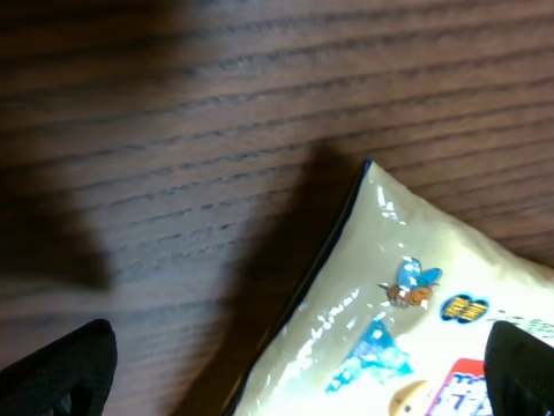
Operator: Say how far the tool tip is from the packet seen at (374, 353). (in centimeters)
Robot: About 4.0 centimeters
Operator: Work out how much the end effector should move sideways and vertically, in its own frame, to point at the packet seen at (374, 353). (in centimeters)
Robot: Right: 2.7 centimeters / down: 2.3 centimeters
